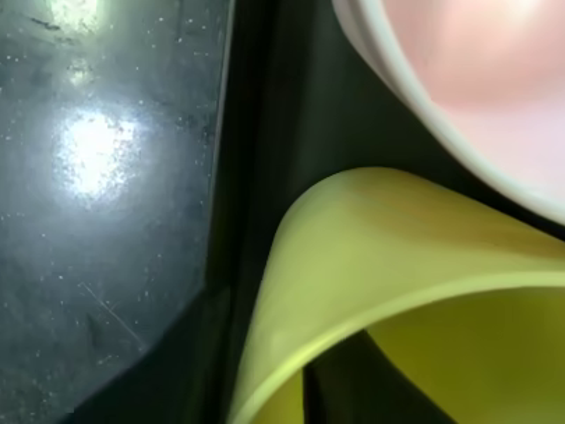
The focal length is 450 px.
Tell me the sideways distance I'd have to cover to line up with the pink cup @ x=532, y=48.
2.8 in right.
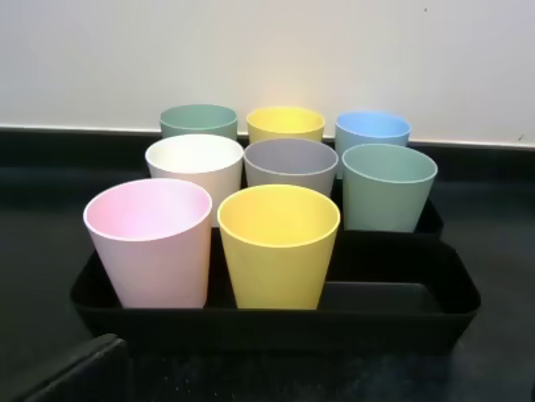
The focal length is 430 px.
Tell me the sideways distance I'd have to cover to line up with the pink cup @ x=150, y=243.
3.9 in left.
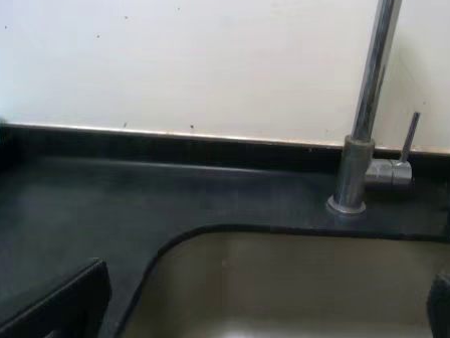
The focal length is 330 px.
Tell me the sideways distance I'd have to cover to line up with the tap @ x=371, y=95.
4.2 in right.
